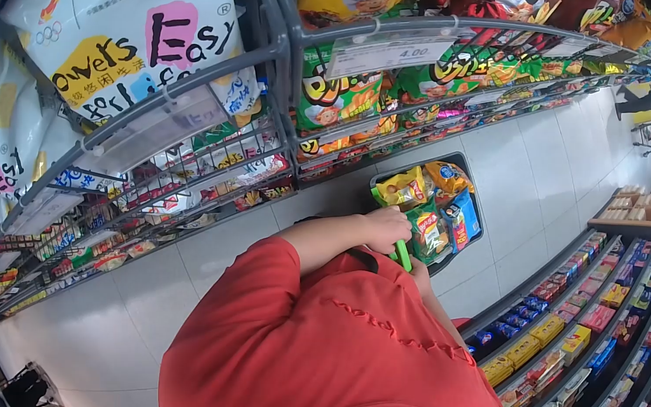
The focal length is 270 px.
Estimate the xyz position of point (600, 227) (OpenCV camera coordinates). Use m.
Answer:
(2.485, 0.240, 1.465)

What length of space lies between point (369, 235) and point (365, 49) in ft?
1.29

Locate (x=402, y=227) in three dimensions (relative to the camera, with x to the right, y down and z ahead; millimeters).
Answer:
(159, 50, 545)

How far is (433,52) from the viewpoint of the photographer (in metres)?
0.18

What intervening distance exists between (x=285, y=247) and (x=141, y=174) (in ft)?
1.64

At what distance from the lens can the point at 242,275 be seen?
29.3 centimetres

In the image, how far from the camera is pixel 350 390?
186 mm

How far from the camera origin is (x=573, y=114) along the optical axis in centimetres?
154.2

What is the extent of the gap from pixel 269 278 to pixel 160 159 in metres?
0.41

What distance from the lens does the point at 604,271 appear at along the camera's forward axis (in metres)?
1.06

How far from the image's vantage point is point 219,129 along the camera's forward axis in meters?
0.42

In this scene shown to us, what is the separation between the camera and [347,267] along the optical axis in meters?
0.44

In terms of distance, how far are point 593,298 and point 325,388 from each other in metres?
1.89

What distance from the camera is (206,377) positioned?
15.5 cm

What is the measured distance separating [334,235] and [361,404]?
1.015ft

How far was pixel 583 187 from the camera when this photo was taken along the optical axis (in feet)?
5.28

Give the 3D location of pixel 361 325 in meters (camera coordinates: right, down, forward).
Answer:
(0.034, 0.125, 0.255)

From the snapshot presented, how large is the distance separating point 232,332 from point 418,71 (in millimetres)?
451
